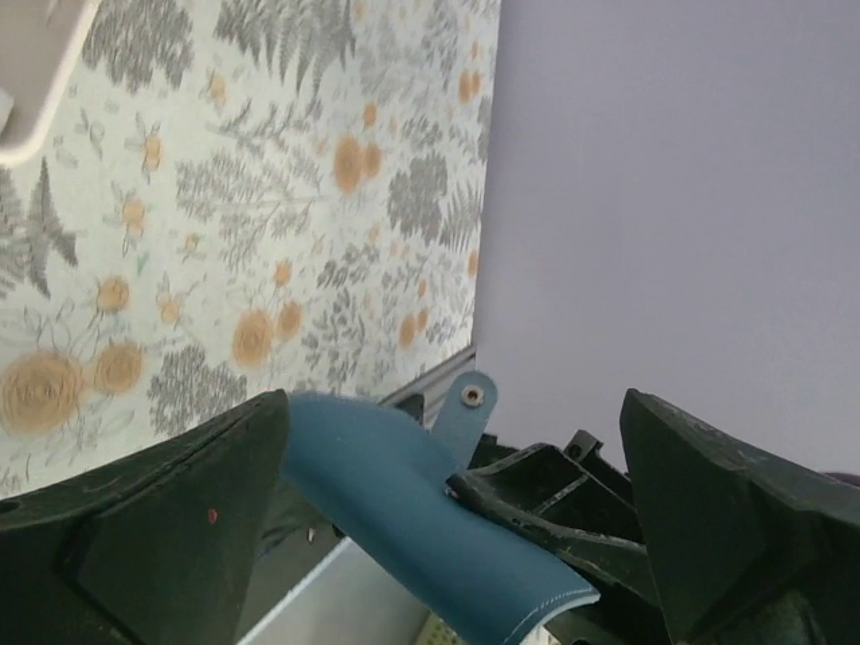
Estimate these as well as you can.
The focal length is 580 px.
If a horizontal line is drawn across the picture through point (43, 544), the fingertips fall above it.
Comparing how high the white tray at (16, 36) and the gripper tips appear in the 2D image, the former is higher.
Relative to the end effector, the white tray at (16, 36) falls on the left.
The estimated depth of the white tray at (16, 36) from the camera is 188 mm.
